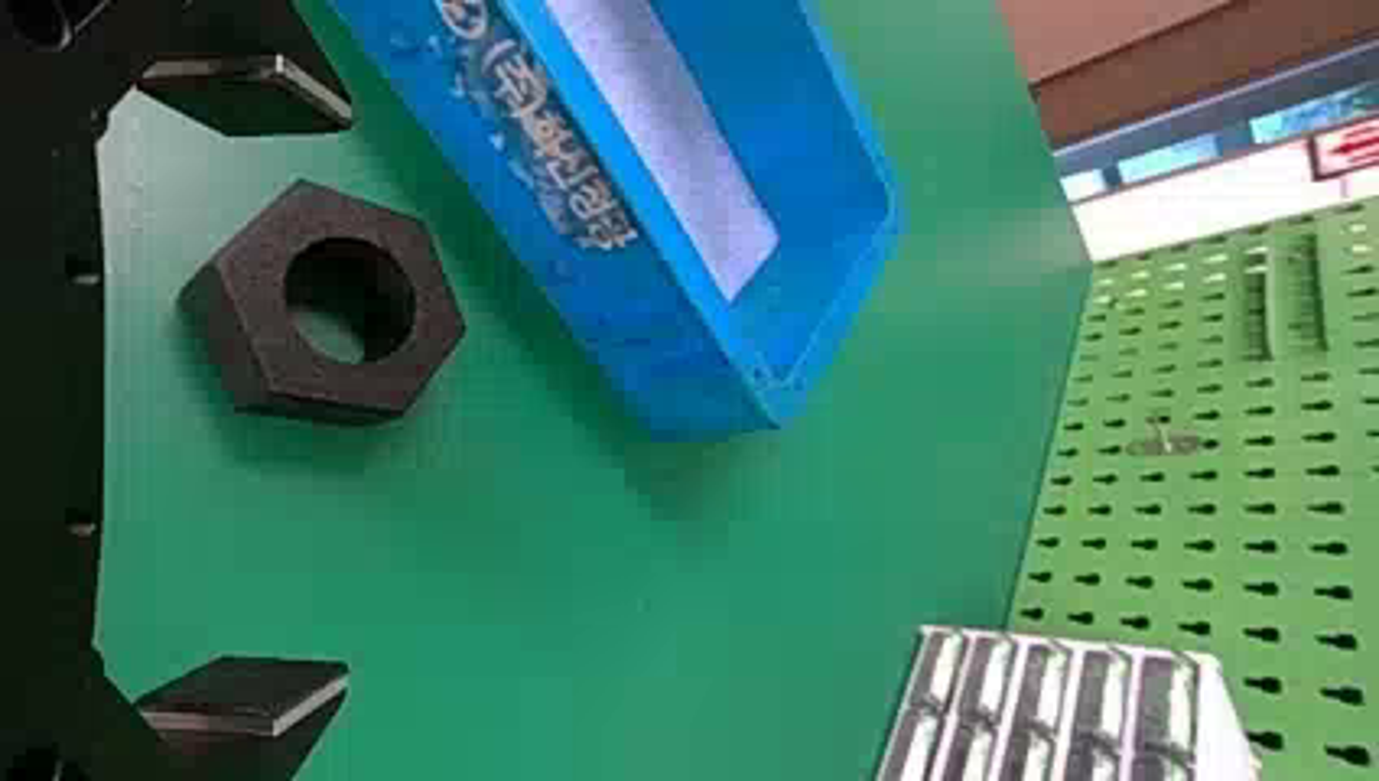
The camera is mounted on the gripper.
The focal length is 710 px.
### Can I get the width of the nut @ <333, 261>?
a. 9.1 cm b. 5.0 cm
a

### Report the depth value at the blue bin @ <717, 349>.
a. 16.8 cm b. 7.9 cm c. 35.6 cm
c

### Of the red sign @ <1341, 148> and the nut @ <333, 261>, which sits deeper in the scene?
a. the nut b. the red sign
b

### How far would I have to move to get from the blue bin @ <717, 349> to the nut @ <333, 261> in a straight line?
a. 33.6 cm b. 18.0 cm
b

